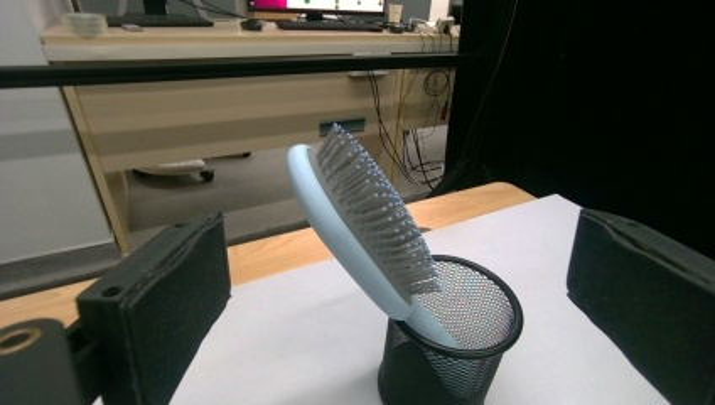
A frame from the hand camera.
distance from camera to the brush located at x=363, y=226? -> 6.8 inches from the camera.
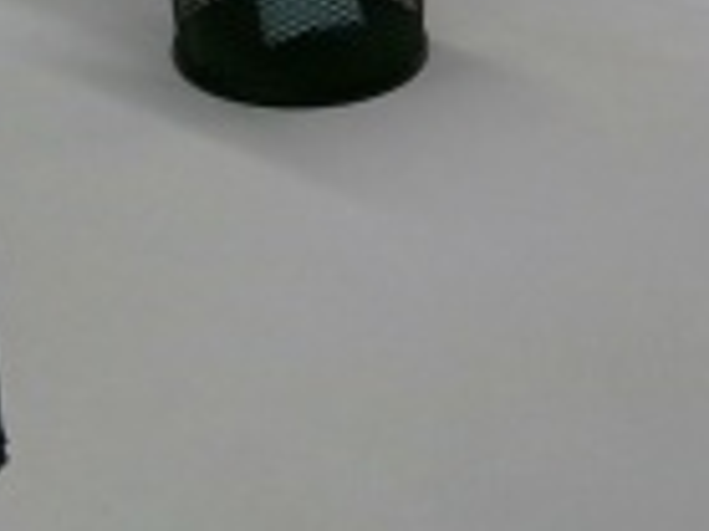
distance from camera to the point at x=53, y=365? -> 9.5 inches from the camera.
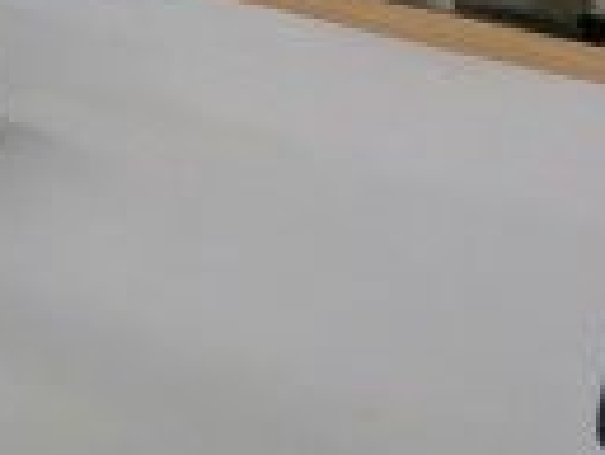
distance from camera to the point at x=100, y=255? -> 10.8 inches from the camera.
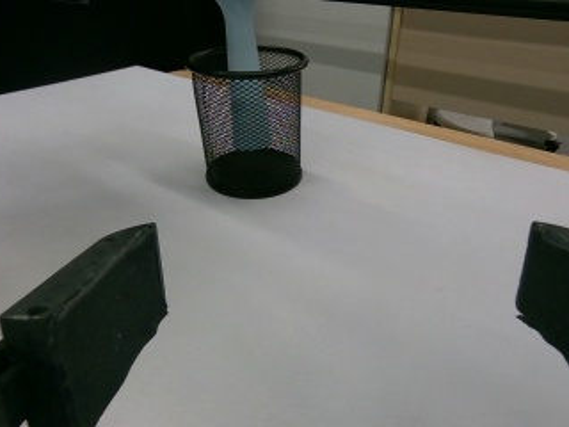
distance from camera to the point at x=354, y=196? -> 12.2 inches from the camera.
